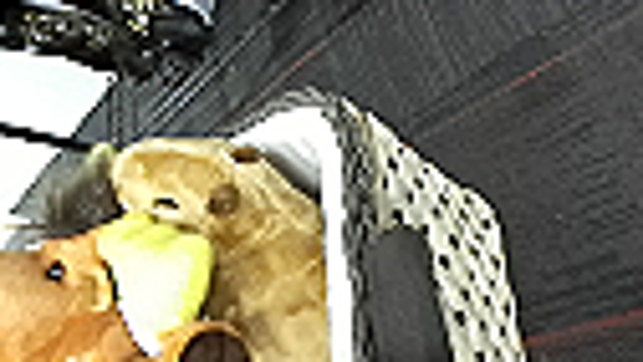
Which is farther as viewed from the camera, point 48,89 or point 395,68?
point 48,89

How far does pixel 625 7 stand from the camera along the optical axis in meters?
0.549

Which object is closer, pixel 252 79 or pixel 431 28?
pixel 431 28

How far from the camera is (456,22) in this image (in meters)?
0.717

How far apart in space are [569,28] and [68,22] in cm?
80.1

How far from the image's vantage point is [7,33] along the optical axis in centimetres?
74.9

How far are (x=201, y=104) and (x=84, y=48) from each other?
0.373m

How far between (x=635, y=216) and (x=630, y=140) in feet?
0.300

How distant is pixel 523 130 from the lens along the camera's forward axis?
2.007 ft

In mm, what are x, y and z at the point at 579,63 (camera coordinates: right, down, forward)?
(336, -153, 577)

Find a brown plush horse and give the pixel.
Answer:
[170, 288]

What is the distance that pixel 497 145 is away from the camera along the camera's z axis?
0.631 metres

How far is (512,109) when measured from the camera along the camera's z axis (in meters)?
0.626

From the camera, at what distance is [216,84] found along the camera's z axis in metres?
1.145

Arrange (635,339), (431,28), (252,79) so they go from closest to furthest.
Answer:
1. (635,339)
2. (431,28)
3. (252,79)

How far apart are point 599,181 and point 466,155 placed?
0.586ft

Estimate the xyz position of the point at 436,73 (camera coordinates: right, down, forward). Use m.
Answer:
(0.186, -0.173, 0.723)

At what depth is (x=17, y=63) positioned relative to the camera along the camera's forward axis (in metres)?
1.280
